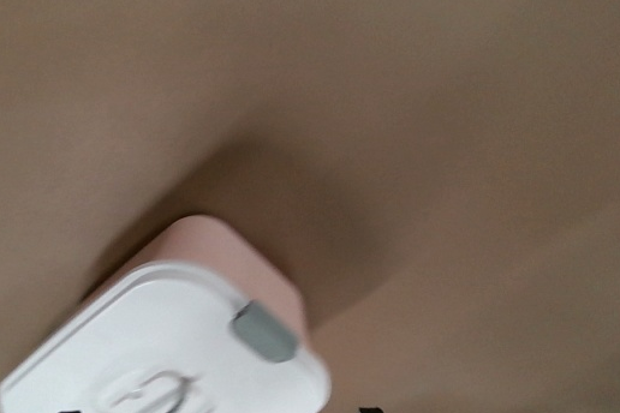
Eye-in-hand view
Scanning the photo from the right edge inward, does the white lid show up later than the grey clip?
yes

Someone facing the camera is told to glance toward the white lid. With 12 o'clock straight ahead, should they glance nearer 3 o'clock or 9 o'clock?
3 o'clock

